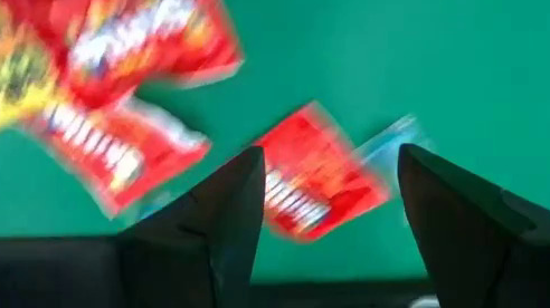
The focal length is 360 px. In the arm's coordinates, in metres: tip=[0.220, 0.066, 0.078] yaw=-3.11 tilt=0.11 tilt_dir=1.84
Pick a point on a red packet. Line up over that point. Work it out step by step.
Red packet: at (324, 190)
Going straight down, the gripper lands at: (313, 68)
Offset right in the image: about 0.009 m
Offset up in the image: about -0.078 m
Image right, in the arm's axes = (cos(yaw), sin(yaw)) = (cos(-3.11), sin(-3.11)) = (-1.000, -0.032)
Image up, in the arm's axes = (-sin(yaw), cos(yaw)) = (0.032, -1.000)
Move = offset right * image right + offset up * image up = 0.009 * (-1.000, -0.032) + (-0.078) * (0.032, -1.000) = (-0.011, 0.078) m
Target = tip + move = (0.220, 0.066) + (-0.011, 0.078) = (0.209, 0.144) m
Length of the move = sqrt((-0.011)^2 + 0.078^2) = 0.079 m
Already lined up (within 0.02 m)? 0.079 >= 0.02, so no
